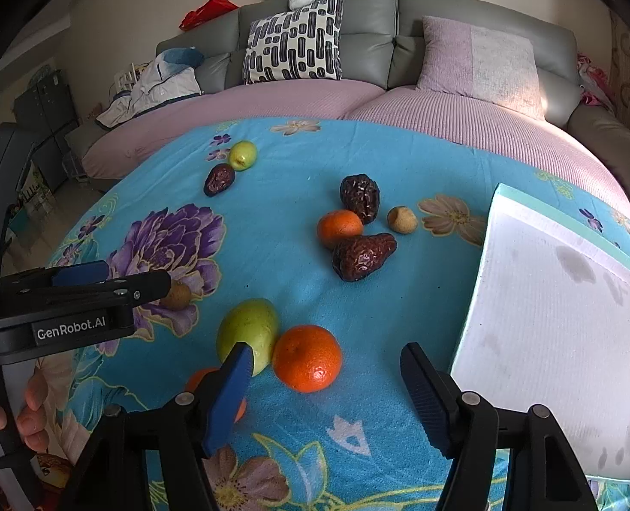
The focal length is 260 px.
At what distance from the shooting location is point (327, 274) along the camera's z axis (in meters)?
0.197

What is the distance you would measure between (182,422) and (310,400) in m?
0.092

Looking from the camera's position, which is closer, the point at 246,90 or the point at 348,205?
the point at 348,205

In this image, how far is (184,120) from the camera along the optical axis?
2.252 feet

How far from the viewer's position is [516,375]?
0.392 feet

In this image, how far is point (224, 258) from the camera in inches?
8.62

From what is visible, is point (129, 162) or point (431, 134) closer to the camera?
point (431, 134)

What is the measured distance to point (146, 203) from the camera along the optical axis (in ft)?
1.012

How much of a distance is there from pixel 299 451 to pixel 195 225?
23.0 cm

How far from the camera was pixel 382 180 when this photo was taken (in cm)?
28.0

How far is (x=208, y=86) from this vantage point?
1.076 meters

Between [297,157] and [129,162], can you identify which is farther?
[129,162]

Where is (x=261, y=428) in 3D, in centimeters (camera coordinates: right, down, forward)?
(-3.2, 9.8, 12.4)

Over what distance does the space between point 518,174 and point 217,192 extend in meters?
0.409

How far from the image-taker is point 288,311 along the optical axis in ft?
0.584

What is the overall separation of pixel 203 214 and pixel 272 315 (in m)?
0.171

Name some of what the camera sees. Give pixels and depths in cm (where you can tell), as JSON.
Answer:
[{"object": "green mango", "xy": [248, 327], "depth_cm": 14.1}, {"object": "tray", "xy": [558, 327]}, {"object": "orange", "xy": [307, 358], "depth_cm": 12.8}, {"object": "small green fruit", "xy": [243, 155], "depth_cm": 32.6}, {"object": "pale longan", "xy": [402, 219], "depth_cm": 21.1}, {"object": "dark date", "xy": [360, 196], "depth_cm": 22.8}]

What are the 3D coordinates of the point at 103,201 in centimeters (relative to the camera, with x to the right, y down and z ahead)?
(-36.1, -10.3, 33.7)
